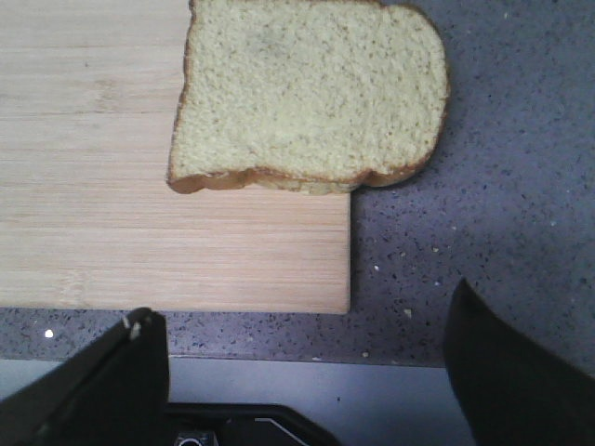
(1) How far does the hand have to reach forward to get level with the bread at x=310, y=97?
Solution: ~150 mm
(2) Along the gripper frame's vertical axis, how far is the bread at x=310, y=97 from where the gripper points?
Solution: Up: 43 mm
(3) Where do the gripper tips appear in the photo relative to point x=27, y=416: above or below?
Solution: Above
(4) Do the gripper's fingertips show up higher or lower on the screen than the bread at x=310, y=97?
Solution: Lower
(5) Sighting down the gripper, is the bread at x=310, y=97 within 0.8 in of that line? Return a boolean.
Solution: False
